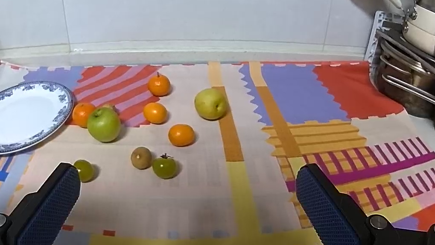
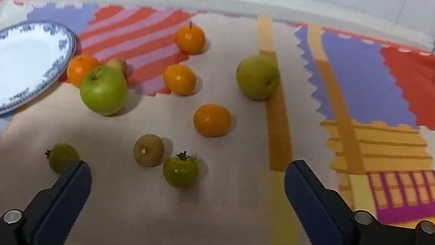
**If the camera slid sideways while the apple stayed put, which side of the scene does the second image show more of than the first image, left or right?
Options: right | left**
right

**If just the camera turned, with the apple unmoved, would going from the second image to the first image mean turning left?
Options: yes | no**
yes

